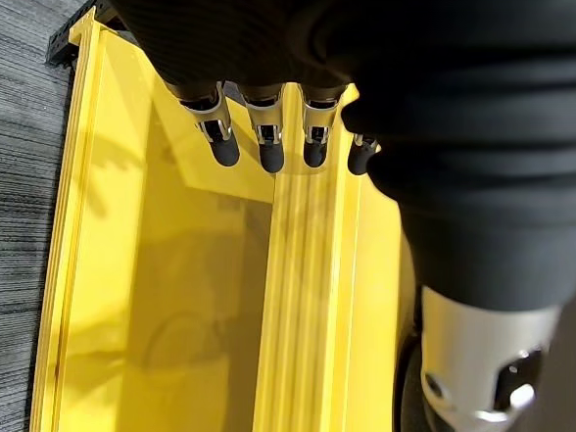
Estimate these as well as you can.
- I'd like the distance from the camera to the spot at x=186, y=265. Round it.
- Estimated at 47 centimeters.
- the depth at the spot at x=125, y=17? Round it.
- Roughly 7 centimeters from the viewpoint.
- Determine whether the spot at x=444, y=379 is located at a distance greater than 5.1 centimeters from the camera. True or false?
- true
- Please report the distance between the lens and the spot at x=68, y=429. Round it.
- I'd estimate 35 centimeters.
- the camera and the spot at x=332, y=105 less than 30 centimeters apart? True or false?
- true
